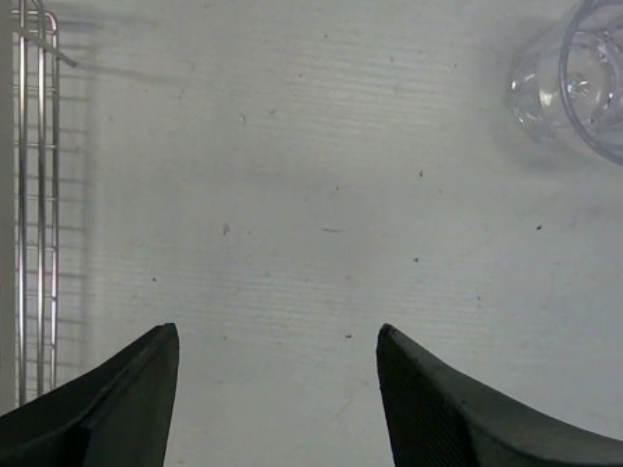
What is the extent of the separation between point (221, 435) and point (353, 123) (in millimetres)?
210

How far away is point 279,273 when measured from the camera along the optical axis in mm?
329

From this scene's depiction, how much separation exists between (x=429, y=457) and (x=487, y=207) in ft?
0.80

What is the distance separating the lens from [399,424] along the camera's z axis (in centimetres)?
12.0

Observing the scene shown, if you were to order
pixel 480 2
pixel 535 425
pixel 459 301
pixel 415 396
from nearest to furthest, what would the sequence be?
pixel 535 425, pixel 415 396, pixel 480 2, pixel 459 301

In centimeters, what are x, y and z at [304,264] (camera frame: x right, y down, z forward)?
(-0.5, 1.9, 32.8)

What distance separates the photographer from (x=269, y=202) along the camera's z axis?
0.32 metres

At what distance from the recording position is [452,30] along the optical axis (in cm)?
30.6

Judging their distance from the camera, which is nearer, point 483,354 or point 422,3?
point 422,3

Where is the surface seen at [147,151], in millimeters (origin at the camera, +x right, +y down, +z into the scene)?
(-96, -48, 318)

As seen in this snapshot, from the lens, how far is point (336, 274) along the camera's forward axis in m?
0.33

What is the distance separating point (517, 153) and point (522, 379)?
0.14 metres

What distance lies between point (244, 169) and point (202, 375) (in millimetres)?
131

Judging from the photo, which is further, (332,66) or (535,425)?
(332,66)

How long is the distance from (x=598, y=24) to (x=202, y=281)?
0.857 ft

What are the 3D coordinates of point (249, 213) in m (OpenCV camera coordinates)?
(-0.037, -0.012, 0.323)

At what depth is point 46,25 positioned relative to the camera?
1.013ft

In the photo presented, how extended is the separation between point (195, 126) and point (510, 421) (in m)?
0.27

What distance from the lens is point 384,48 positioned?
1.009 ft

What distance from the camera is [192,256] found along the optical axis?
0.33m

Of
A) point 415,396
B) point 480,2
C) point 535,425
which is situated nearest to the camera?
point 535,425

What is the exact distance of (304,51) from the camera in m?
0.31
